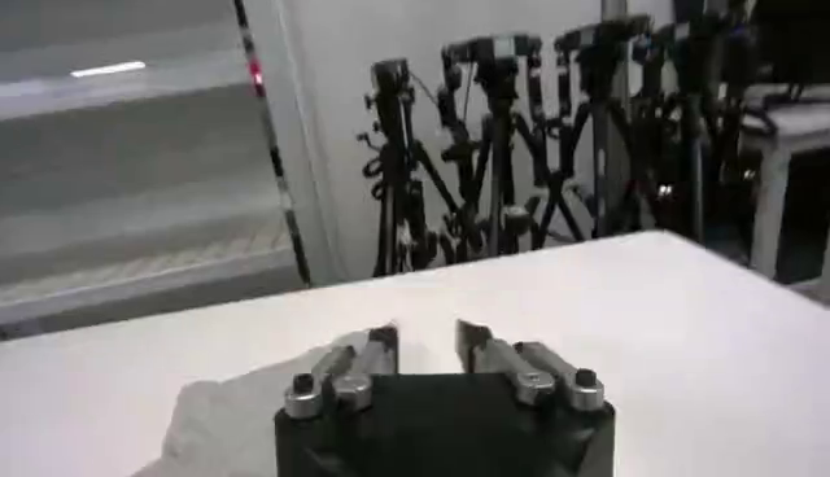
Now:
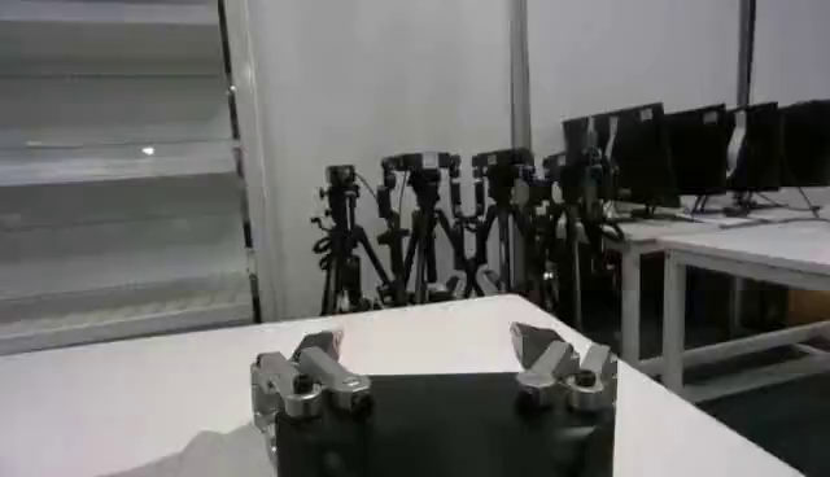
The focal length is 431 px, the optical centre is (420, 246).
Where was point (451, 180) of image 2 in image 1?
[530, 72]
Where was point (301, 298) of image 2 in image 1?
[354, 231]
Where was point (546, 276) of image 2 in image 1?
[662, 190]
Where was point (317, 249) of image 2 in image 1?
[367, 172]
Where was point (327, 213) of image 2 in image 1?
[376, 127]
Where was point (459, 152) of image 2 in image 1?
[538, 33]
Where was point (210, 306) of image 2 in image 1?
[249, 252]
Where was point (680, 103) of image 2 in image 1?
out of view
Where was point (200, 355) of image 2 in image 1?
[213, 350]
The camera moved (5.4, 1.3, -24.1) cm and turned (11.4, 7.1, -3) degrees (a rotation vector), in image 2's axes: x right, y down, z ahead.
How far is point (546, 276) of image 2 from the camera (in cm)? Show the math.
Same point in image 1: (662, 190)
Lens distortion: small
Without the rotation = (662, 190) rotated by (-11.4, -7.1, 3) degrees = (596, 288)
Disparity in x = 596 - 546 = 50 px
Pixels from centre = 596 - 420 = 176 px
Depth = (focal length * move right - pixels from centre * move ahead) / disparity = (431 * 5.4 - 176 * (-24.1)) / 50 = (2327.4 - (-4241.6)) / 50 = 6569 / 50 = 131.4 cm
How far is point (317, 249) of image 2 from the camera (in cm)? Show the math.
Same point in image 1: (367, 172)
Lens distortion: small
Without the rotation = (367, 172) rotated by (-11.4, -7.1, 3) degrees = (314, 254)
Disparity in y = 254 - 249 = 5 px, too small to triangulate
Depth by eye ≈ 142.7 cm
